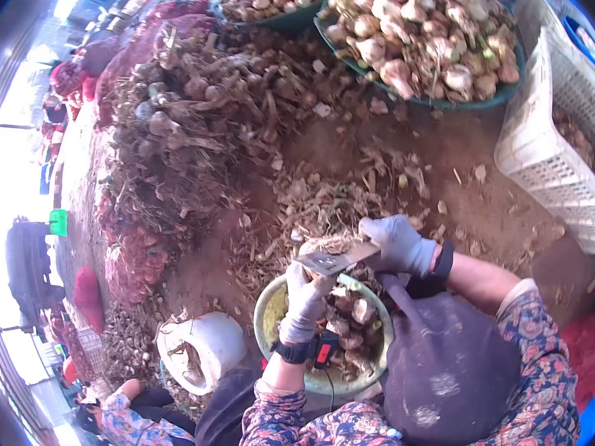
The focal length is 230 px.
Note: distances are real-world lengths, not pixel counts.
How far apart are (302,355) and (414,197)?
437mm

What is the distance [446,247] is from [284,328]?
0.276 metres

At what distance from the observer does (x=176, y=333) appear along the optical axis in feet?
1.785

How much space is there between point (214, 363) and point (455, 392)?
25.57 inches

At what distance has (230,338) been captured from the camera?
2.175 feet

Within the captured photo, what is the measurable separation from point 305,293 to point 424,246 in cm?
18.9

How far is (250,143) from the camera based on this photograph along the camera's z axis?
55.1 centimetres

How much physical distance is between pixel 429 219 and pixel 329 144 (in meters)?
0.321

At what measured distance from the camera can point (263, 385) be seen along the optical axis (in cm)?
29.9

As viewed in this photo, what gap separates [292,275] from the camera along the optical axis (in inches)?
12.85

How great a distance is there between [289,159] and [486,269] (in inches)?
21.53

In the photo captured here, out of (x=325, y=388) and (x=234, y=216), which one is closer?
(x=325, y=388)

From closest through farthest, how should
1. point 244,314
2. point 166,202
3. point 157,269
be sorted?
1. point 166,202
2. point 244,314
3. point 157,269

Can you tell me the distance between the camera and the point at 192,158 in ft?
1.693

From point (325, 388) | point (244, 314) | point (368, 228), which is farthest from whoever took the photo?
point (244, 314)

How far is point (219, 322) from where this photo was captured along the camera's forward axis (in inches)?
26.96

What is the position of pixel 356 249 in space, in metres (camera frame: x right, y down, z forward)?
(0.080, 0.037, 0.306)

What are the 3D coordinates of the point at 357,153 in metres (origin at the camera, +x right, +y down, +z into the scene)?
(0.152, -0.179, 0.553)

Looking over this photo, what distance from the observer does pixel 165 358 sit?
1.974 feet

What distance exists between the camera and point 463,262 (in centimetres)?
27.0

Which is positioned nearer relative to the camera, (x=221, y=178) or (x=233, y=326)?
(x=221, y=178)

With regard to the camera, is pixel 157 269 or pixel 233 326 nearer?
pixel 233 326

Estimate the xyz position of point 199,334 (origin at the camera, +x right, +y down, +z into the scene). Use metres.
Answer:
(-0.296, 0.328, 0.581)
